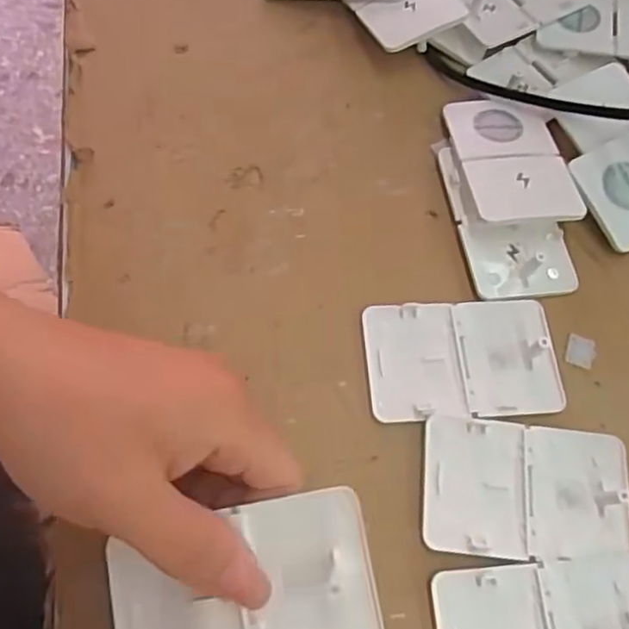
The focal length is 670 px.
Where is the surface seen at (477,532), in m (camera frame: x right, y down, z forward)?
(0.065, 0.085, 0.282)

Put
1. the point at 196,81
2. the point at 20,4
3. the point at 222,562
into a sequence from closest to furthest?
the point at 222,562, the point at 196,81, the point at 20,4

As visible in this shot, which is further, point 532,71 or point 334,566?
point 532,71

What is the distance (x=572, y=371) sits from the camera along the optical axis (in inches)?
12.40

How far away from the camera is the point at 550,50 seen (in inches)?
15.06

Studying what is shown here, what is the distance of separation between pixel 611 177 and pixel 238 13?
230 mm

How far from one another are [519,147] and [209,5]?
201 mm

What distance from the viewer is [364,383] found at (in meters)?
0.303

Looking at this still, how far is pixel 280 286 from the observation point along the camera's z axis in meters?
0.317

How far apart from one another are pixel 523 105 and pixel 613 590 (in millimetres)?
232

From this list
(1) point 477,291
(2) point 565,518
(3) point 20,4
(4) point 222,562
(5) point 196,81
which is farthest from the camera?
(3) point 20,4

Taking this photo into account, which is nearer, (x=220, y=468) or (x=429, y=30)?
(x=220, y=468)

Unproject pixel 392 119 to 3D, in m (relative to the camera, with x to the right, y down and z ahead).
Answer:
(0.043, -0.108, 0.359)

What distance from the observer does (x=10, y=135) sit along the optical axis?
126.5 cm

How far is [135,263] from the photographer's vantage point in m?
0.316

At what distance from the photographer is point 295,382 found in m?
0.300

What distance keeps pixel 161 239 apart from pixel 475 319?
152 millimetres

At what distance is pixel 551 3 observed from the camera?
38.2 centimetres

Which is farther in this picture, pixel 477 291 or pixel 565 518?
pixel 477 291

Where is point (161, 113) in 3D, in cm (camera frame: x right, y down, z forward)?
(-8.1, -10.8, 34.8)

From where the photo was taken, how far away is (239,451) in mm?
228

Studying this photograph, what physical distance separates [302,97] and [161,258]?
0.403 ft

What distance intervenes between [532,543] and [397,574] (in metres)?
0.055
